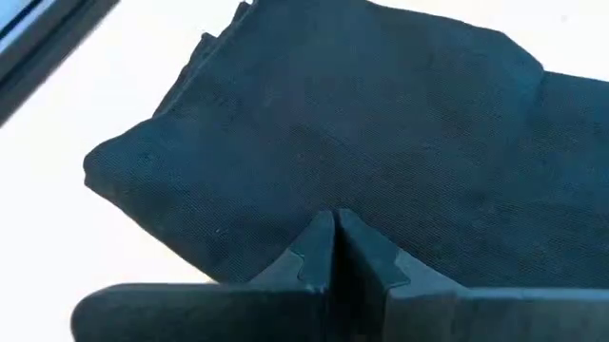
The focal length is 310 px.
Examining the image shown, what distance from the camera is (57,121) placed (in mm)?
143

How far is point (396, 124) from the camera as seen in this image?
0.119 meters

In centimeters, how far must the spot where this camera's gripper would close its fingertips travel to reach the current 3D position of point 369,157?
2.9

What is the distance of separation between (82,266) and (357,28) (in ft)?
0.491

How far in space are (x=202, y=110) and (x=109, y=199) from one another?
51mm

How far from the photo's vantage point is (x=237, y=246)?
0.108m

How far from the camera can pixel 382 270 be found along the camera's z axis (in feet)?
0.211

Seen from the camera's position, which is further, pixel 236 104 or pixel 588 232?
pixel 236 104

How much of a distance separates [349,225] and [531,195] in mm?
65

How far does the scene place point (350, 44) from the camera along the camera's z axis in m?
0.135

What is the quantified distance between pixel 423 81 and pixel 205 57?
0.098 meters

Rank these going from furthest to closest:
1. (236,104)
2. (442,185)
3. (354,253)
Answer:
1. (236,104)
2. (442,185)
3. (354,253)

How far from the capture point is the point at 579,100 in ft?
0.360

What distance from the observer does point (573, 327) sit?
35 mm

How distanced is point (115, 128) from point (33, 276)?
66mm

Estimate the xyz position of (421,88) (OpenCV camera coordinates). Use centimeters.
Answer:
(4.5, -3.4, 12.3)

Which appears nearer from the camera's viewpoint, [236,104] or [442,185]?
[442,185]

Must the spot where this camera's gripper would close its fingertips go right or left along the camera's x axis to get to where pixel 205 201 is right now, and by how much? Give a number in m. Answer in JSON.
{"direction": "left", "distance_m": 0.048}

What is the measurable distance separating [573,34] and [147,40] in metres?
0.189

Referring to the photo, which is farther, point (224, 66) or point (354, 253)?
point (224, 66)

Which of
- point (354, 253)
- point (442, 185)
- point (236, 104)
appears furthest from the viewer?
point (236, 104)

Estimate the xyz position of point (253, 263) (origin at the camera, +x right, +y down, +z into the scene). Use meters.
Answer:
(-0.018, 0.031, 0.106)

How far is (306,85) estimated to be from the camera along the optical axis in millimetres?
130

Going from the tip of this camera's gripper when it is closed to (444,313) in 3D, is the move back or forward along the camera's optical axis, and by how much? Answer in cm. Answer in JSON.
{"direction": "back", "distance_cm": 7.1}

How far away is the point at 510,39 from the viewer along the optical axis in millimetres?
123

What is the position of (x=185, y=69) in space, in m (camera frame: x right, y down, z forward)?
(-0.057, -0.049, 0.143)

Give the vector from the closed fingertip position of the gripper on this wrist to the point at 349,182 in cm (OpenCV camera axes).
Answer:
(0.5, -1.6, 0.3)
